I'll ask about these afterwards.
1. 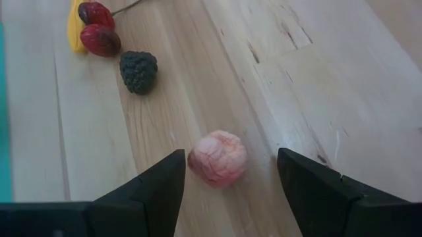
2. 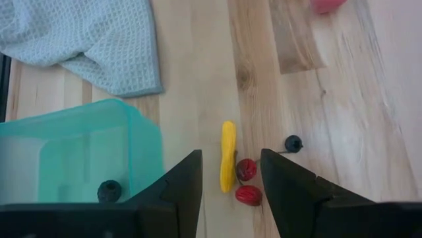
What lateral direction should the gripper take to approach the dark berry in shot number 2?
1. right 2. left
1

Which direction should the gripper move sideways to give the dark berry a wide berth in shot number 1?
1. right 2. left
1

